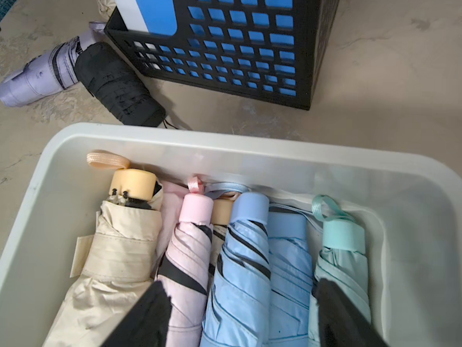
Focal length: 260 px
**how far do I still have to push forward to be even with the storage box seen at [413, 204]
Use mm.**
81 mm

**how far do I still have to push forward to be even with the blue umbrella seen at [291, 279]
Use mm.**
104 mm

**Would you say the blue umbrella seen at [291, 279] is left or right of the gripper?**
right

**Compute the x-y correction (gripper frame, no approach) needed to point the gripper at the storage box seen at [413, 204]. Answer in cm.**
11.5 cm right, 2.3 cm down

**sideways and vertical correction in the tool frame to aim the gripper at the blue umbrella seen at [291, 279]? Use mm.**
44 mm right, 121 mm down

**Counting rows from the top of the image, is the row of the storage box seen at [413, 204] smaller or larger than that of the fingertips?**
smaller

